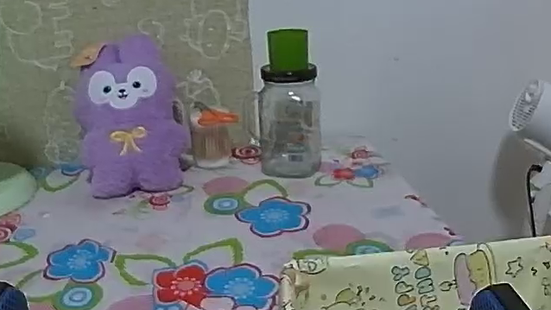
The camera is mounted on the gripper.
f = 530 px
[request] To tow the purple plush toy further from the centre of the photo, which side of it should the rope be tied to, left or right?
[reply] left
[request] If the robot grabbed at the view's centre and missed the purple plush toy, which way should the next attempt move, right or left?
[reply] left
